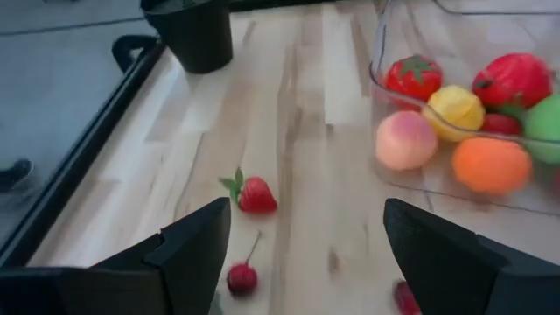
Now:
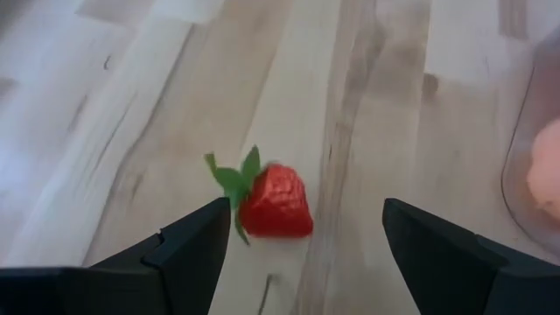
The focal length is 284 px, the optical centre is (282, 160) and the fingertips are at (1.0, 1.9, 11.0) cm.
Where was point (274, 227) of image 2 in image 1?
[256, 207]
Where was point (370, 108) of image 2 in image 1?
[299, 147]
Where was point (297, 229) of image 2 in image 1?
[268, 207]
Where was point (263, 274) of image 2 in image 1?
[255, 233]
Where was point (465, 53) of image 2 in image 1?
[345, 109]
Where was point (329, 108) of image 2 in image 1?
[278, 151]
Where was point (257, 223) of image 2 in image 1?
[247, 206]
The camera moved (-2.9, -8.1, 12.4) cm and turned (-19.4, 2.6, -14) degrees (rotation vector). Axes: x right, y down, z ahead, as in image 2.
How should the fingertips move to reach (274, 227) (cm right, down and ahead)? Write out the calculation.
In image 1: (256, 207)
Lens distortion: small
Without the rotation = (256, 207) rotated by (19.4, -2.6, 14) degrees = (244, 101)
Disparity in y = 101 - 227 = -126 px
Pixels from centre = 101 - 160 = -59 px
Depth = (focal length * move down - pixels from centre * move ahead) / disparity = (284 * (-8.1) - (-59) * 12.4) / (-126) = (-2300.4 - (-731.6)) / (-126) = -1568.8 / (-126) = 12.5 cm
Right of the camera = (x - centre x) * depth / focal length = (274 - 282) * 12.5 / 284 = -0.4 cm
Down from the camera = (y - centre y) * depth / focal length = (227 - 160) * 12.5 / 284 = 2.9 cm
From the fingertips = (right, down, depth) - fingertips = (-0.4, 2.9, 12.5) - (1.0, 1.9, 11.0) = (-1.4, 1.0, 1.5) cm
Would closing now pinch that exact spot? maybe
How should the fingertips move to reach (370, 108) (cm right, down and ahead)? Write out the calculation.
In image 1: (299, 147)
Lens distortion: small
Without the rotation = (299, 147) rotated by (19.4, -2.6, 14) degrees = (302, 50)
Disparity in x = 302 - 370 = -68 px
Pixels from centre = 302 - 282 = 20 px
Depth = (focal length * move right - pixels from centre * move ahead) / disparity = (284 * (-2.9) - 20 * 12.4) / (-68) = (-823.6 - 248) / (-68) = -1071.6 / (-68) = 15.8 cm
Right of the camera = (x - centre x) * depth / focal length = (370 - 282) * 15.8 / 284 = 4.9 cm
Down from the camera = (y - centre y) * depth / focal length = (108 - 160) * 15.8 / 284 = -2.9 cm
From the fingertips = (right, down, depth) - fingertips = (4.9, -2.9, 15.8) - (1.0, 1.9, 11.0) = (3.9, -4.8, 4.8) cm
Would closing now pinch that exact spot? no
